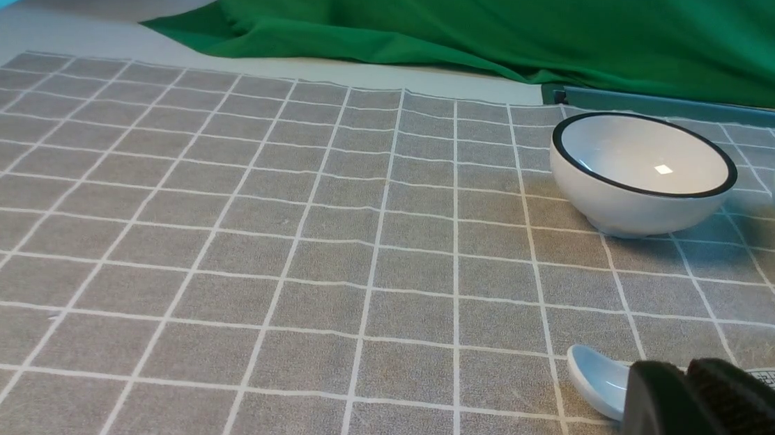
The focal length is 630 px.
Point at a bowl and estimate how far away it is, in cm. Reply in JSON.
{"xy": [644, 175], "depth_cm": 42.9}
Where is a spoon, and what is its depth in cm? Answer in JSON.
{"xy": [597, 373], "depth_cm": 28.0}
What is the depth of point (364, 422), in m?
0.270
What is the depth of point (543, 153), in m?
0.495
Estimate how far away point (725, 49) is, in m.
0.594
